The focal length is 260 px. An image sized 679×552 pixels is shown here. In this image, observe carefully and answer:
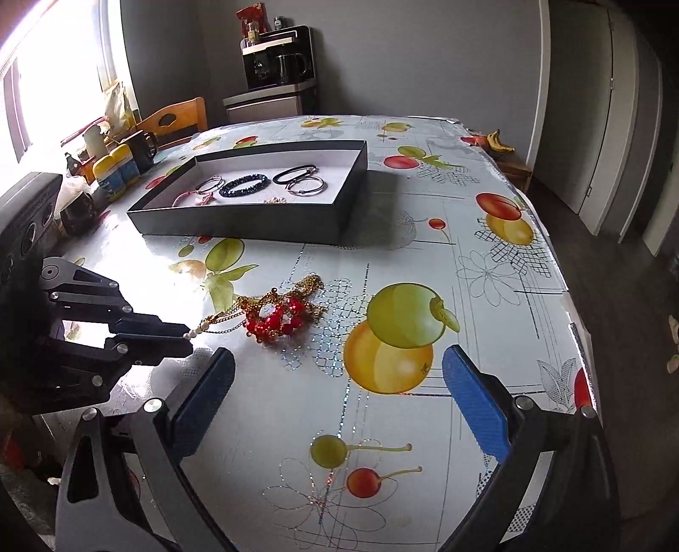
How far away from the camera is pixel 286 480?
10.4 cm

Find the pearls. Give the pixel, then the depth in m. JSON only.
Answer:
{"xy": [200, 327], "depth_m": 0.169}

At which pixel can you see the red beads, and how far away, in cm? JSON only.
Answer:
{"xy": [274, 319], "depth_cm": 16.9}

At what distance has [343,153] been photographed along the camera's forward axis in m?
0.319

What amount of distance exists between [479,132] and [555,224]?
898mm

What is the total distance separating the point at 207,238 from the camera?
0.257 metres

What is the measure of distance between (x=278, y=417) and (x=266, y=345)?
0.050 meters

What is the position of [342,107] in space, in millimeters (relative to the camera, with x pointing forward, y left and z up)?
(1243, -37, 962)

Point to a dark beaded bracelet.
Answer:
(245, 185)

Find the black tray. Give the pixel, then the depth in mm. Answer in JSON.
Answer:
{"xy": [255, 221], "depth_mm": 225}

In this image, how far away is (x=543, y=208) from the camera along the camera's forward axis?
4.804 ft

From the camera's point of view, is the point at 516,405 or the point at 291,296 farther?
the point at 291,296

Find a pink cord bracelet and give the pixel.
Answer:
(191, 197)

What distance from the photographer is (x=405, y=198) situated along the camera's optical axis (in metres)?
0.271

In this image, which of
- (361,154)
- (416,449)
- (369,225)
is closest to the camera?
(416,449)

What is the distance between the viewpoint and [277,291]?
0.195 meters

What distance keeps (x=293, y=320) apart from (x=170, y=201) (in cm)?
31.6

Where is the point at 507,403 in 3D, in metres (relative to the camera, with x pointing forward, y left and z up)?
(0.064, -0.055, -0.040)

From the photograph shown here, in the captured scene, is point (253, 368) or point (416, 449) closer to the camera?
point (416, 449)

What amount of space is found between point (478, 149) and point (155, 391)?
0.563 metres

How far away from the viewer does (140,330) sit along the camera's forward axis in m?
0.132

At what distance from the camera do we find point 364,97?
1176mm
